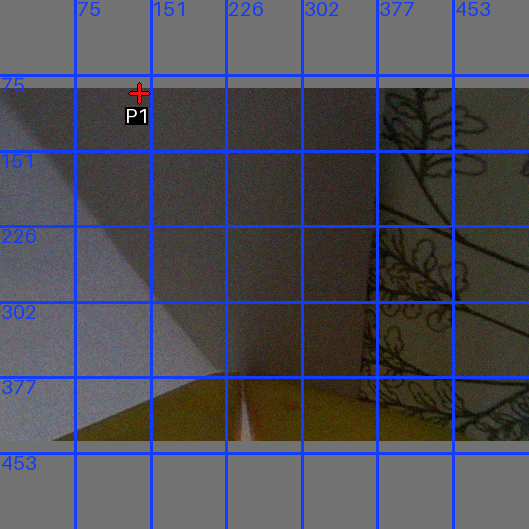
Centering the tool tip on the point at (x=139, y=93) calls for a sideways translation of 0.015 m left.
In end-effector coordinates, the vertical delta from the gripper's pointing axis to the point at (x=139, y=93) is 0.051 m up.
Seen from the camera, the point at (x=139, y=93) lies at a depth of 0.074 m.
